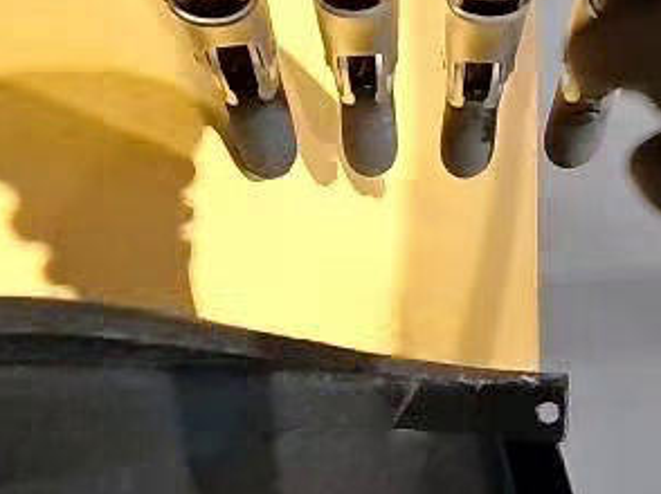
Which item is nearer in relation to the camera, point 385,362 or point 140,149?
point 140,149

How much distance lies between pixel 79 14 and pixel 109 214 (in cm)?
3.2

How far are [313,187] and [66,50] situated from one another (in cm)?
6.9

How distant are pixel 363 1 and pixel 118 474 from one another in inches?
3.66

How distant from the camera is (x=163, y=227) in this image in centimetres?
12.9

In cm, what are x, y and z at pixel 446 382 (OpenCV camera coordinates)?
(2.8, 3.3, 16.2)

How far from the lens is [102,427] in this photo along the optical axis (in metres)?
0.124

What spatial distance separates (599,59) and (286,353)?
11.2 centimetres

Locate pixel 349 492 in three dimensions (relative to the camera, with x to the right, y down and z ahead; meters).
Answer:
(0.005, 0.065, 0.179)

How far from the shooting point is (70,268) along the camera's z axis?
0.112 meters

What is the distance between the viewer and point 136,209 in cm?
12.4

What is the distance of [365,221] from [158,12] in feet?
0.257

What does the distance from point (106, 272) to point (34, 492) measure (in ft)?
0.120

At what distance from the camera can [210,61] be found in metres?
0.122

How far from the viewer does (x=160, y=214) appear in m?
0.129

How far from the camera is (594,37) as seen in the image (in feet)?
0.194

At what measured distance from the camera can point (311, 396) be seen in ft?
0.541

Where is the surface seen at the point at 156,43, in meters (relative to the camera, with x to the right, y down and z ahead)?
(-0.031, -0.037, 0.132)

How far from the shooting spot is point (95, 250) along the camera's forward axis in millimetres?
116
